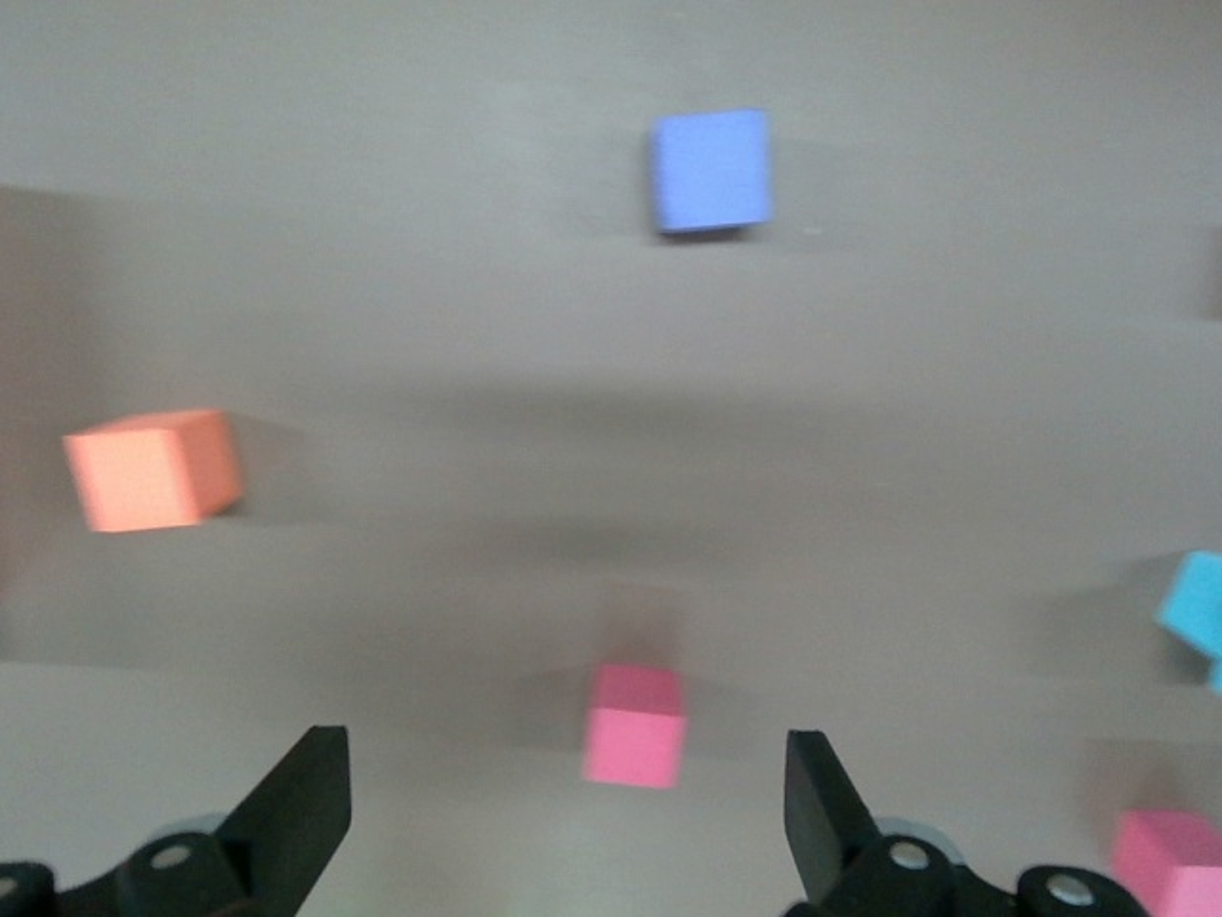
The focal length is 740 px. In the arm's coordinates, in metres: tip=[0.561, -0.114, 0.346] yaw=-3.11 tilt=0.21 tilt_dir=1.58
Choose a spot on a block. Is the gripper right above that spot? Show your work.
Block: at (711, 157)
Going straight down, the gripper lands at: (602, 404)
Error right in the picture ≈ 0.065 m
Error up in the picture ≈ 0.149 m
Picture right, in the arm's axes = (cos(yaw), sin(yaw)) = (cos(-3.11), sin(-3.11)) = (-1.000, -0.032)
Picture up, in the arm's axes = (-sin(yaw), cos(yaw)) = (0.032, -1.000)
Move = error right × picture right + error up × picture up = 0.065 × (-1.000, -0.032) + 0.149 × (0.032, -1.000) = (-0.060, -0.151) m
Target = tip + move = (0.561, -0.114) + (-0.060, -0.151) = (0.501, -0.265) m
Length of the move = √((-0.060)² + (-0.151)²) = 0.162 m
Lined up (within 0.02 m)? 0.162 ≥ 0.02, so no
